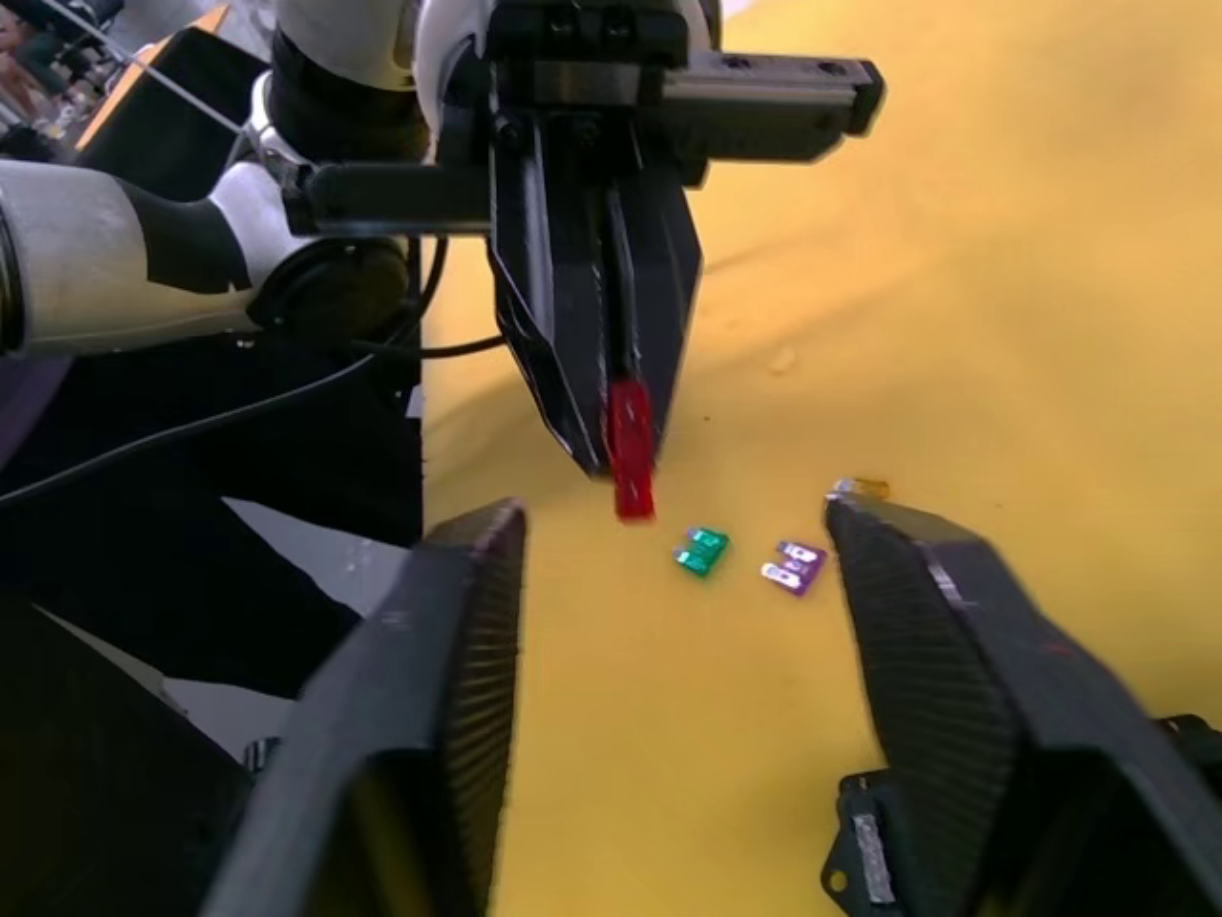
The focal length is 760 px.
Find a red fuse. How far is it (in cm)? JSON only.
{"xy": [631, 415], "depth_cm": 10.3}
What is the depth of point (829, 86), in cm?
15.1
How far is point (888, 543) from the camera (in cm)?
8.1
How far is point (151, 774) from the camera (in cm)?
27.9
